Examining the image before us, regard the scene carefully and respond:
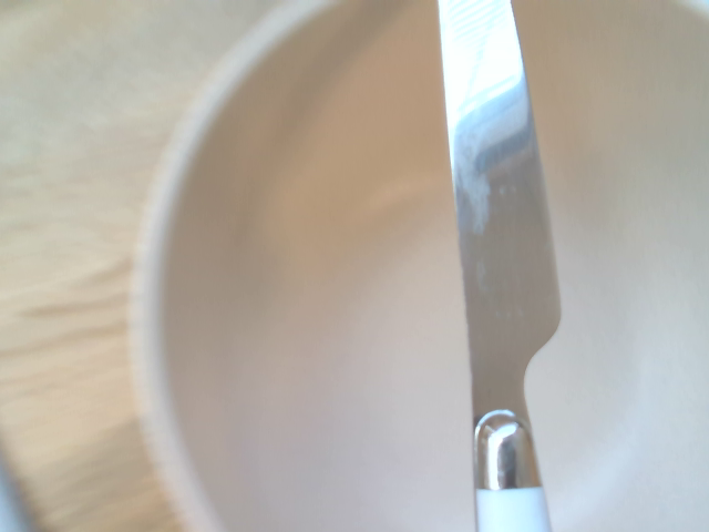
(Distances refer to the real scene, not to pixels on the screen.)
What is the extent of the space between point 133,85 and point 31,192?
0.205ft

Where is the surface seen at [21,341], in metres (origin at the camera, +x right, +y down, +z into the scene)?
(-0.128, 0.029, 0.261)

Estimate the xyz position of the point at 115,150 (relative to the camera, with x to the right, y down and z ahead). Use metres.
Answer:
(-0.101, -0.050, 0.286)

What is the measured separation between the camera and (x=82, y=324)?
10.43 inches

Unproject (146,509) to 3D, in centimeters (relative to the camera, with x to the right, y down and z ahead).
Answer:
(-7.6, 8.9, 24.8)

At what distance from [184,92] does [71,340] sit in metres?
0.116

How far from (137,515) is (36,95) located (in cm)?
17.8

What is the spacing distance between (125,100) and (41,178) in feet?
0.159

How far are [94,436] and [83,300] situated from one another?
0.053m

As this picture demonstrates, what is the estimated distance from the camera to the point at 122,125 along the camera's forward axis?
289 mm

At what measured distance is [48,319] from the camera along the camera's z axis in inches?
10.40

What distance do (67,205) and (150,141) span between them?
0.043 metres

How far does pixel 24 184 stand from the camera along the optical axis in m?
0.278

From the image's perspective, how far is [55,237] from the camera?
0.273 metres

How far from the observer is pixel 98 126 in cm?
28.8

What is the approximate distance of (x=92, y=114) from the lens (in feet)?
0.947

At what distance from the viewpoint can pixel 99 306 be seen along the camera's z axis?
0.878 ft

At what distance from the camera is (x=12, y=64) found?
291 millimetres
